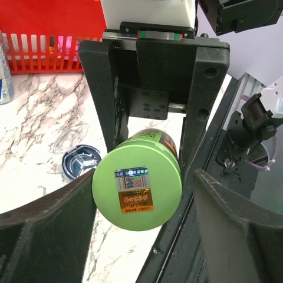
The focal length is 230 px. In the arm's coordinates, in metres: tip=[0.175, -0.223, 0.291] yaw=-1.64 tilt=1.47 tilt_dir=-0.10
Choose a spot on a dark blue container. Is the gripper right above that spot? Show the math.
Dark blue container: at (81, 162)
Going straight down, the gripper lands at: (146, 173)
Offset right in the picture ~ -0.042 m
Offset up in the picture ~ 0.137 m
Picture right, in the arm's axes = (cos(yaw), sin(yaw)) = (cos(-1.64), sin(-1.64)) = (-0.069, -0.998)
Picture up, in the arm's axes = (-sin(yaw), cos(yaw)) = (0.998, -0.069)
Move = offset right * picture right + offset up * picture up = -0.042 * (-0.069, -0.998) + 0.137 * (0.998, -0.069) = (0.140, 0.032) m
Goal = tip + move = (0.175, -0.223) + (0.140, 0.032) = (0.315, -0.191) m
Length of the move = sqrt(0.140**2 + 0.032**2) = 0.144 m
Lined up (within 0.02 m)? 0.144 >= 0.02, so no
